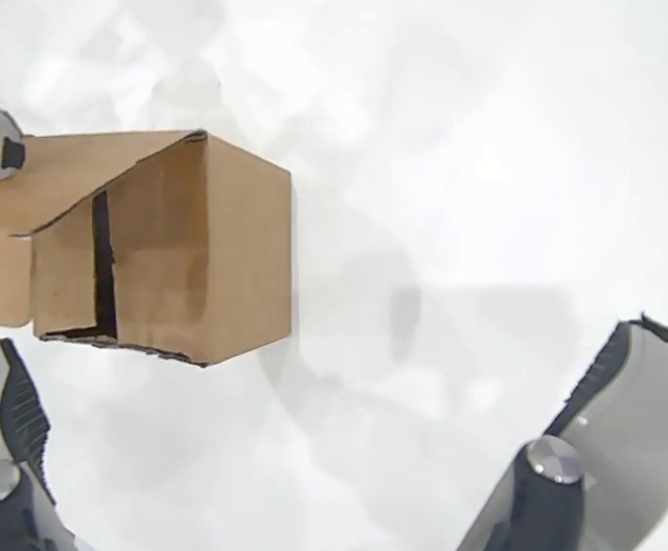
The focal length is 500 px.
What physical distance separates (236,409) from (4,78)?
244 mm

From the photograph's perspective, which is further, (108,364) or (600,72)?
(108,364)

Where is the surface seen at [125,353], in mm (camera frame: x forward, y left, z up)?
(271, 122, -45)

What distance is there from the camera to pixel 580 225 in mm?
211

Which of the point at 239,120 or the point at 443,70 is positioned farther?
the point at 239,120

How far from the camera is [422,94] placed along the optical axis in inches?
8.88

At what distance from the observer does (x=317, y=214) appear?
0.786 feet

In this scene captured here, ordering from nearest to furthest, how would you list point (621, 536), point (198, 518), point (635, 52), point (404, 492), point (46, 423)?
point (621, 536)
point (46, 423)
point (635, 52)
point (404, 492)
point (198, 518)

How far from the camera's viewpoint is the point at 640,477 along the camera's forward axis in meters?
0.075

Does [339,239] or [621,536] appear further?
[339,239]

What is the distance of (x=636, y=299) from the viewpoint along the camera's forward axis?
0.677 ft

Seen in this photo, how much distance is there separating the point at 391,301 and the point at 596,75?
0.123m

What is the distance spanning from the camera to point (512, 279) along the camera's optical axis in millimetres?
218

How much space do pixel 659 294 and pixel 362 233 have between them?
124 mm

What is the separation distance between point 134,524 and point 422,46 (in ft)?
0.975

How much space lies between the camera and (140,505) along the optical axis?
0.896 feet

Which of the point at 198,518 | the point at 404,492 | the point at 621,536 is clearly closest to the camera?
the point at 621,536

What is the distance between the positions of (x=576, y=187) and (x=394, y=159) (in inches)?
2.99

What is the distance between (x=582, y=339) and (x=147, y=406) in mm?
222

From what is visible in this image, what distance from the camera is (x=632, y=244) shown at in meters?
0.206

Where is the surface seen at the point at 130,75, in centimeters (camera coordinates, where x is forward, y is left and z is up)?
(26.4, 11.3, 10.7)

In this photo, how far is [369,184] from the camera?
23.3 centimetres

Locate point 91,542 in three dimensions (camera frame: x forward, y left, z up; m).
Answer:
(0.284, 0.154, -0.167)
